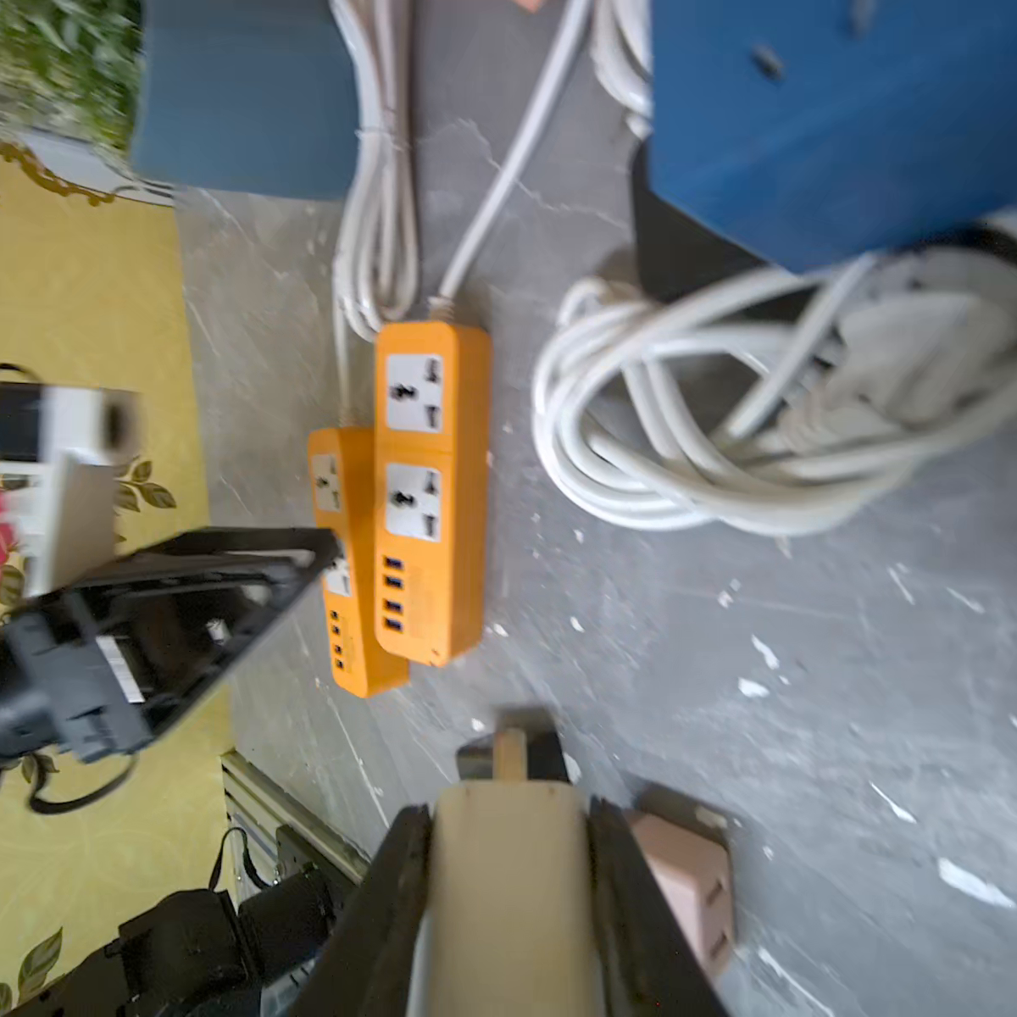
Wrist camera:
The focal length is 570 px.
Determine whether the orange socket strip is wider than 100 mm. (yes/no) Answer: no
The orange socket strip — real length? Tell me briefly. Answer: 161 mm, roughly.
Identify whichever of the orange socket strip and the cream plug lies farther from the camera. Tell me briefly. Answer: The orange socket strip is the more distant one.
